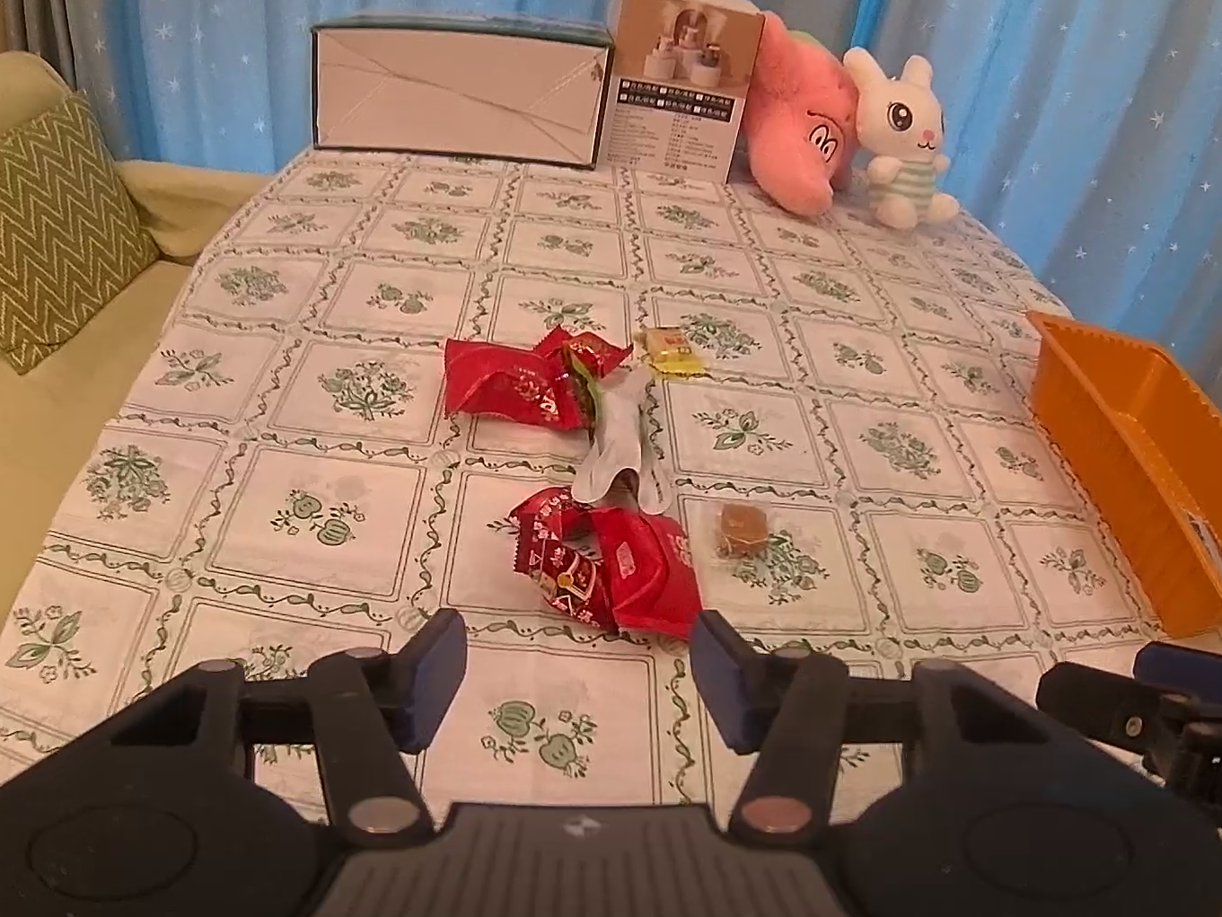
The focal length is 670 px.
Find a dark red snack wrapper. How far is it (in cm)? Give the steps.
Location: (515, 384)
Opposite edges: (446, 375), (574, 393)
Apparent size = sqrt((574 - 446)^2 + (393 - 375)^2) = 129 px
Real size ≈ 6.4 cm
Depth = focal length * real size / apparent size = 670 * 6.4 / 129 = 33.2 cm
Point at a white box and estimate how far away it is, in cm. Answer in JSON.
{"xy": [505, 88], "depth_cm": 53.3}
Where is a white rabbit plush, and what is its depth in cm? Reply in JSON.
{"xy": [900, 113], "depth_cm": 53.9}
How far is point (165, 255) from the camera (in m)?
1.012
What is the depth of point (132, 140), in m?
1.007
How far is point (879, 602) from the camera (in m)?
0.284
